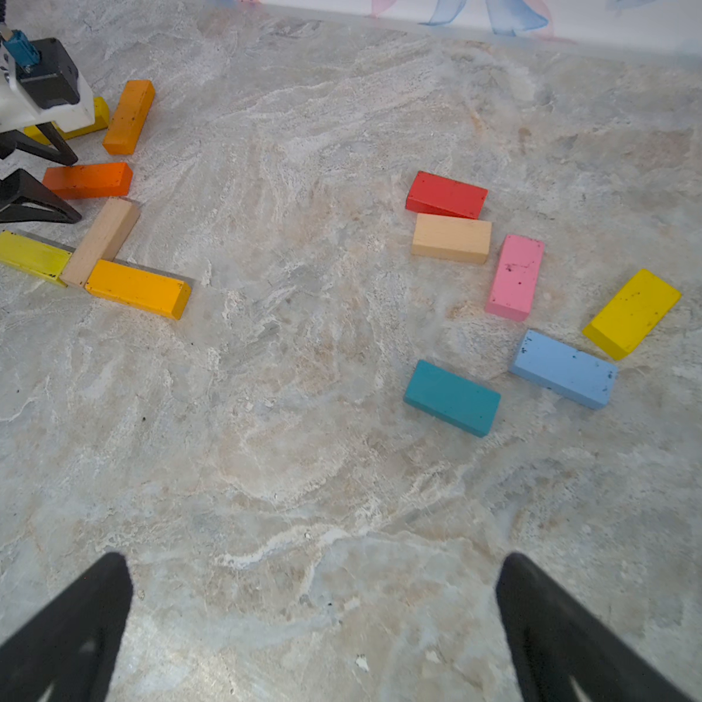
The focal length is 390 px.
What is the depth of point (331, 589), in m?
0.26
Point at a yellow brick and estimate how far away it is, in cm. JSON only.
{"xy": [644, 300], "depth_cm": 28.0}
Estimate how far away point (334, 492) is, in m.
0.28
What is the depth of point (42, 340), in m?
0.35
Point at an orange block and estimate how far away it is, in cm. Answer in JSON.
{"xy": [137, 98], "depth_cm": 42.2}
